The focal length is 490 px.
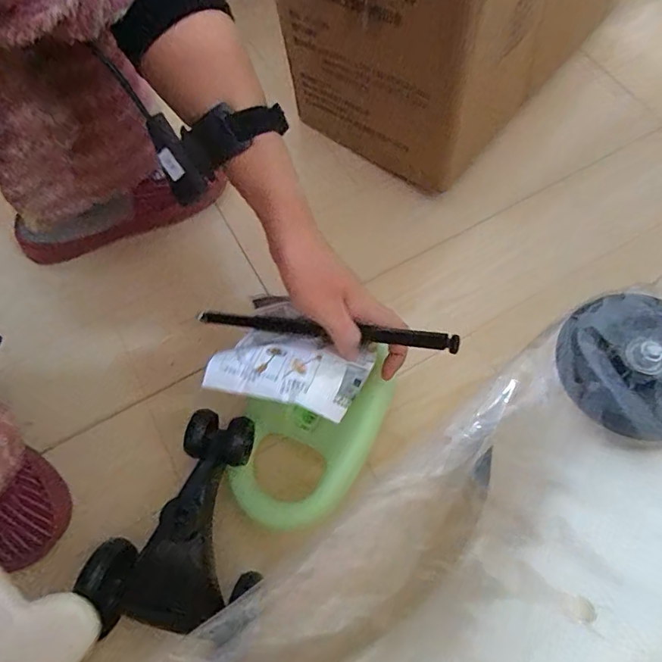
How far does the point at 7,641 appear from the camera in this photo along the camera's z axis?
0.34 m

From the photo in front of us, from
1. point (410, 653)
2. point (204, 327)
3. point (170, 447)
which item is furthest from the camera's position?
point (204, 327)

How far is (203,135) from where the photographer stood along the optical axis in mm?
371

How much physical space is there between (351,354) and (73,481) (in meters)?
0.34

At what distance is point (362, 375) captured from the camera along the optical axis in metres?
0.41

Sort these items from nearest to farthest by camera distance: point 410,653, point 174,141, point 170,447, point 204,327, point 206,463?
1. point 410,653
2. point 174,141
3. point 206,463
4. point 170,447
5. point 204,327

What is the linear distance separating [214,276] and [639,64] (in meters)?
0.68

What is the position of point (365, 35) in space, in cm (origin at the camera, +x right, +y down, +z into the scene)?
(3.6, -30.6, 50.9)

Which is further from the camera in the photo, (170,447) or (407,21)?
(170,447)

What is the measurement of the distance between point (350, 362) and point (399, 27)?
33.3 cm

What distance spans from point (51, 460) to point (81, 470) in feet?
0.12

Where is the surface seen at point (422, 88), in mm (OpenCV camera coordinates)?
(96, -255, 518)

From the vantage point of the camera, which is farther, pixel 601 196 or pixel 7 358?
pixel 601 196

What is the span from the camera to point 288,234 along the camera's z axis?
38.0 cm

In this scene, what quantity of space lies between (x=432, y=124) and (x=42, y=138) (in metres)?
0.40

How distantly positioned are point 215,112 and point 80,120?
20.5 centimetres

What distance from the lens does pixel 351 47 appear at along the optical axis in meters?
0.53

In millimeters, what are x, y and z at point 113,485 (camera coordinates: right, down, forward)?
(-229, 162, 518)

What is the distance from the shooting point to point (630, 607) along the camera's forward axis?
0.21 meters

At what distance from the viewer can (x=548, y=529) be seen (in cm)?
24.3

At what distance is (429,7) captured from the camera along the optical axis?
448 mm

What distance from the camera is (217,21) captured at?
353 millimetres

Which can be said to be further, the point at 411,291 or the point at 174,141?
the point at 411,291
